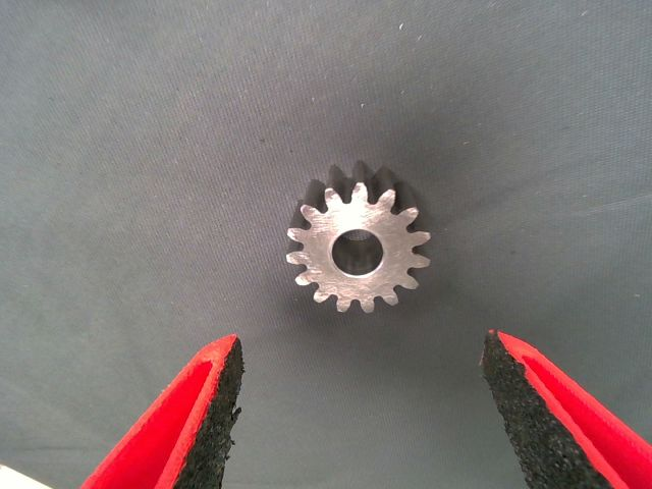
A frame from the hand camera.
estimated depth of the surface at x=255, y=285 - 150mm
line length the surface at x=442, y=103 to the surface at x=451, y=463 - 164mm
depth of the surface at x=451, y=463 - 187mm
